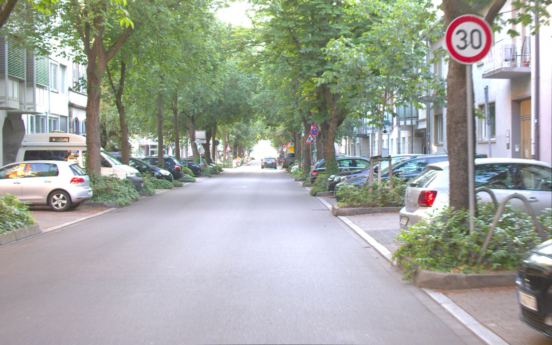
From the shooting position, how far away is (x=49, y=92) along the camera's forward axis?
44696mm

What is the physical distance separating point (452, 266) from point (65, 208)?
1888cm

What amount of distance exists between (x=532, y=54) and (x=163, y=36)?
535 inches

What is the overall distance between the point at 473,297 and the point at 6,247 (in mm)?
9560

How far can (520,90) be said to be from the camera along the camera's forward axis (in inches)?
1355

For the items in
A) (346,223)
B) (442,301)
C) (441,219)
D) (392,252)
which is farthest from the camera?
(346,223)

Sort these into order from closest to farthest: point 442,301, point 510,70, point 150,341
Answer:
point 150,341, point 442,301, point 510,70

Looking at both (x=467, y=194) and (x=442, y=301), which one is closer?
(x=442, y=301)

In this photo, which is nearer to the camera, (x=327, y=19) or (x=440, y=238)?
(x=440, y=238)

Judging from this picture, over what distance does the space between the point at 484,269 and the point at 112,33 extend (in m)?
23.7

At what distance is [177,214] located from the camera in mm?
26310

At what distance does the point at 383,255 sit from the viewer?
1566 cm

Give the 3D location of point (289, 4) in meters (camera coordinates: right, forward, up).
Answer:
(0.59, 38.06, 6.32)

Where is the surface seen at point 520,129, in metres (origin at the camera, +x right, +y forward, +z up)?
(8.61, 34.47, 1.36)

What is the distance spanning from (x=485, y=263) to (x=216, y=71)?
3947 cm

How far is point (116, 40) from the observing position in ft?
111

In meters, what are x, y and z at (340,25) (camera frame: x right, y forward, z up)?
(2.35, 34.96, 5.06)

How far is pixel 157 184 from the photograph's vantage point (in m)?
40.2

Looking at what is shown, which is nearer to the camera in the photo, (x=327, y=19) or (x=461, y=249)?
(x=461, y=249)

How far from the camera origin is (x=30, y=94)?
43.2 metres

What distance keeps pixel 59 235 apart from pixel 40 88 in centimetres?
2470

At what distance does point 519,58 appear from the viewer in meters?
34.4

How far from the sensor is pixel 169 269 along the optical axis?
13.3 metres
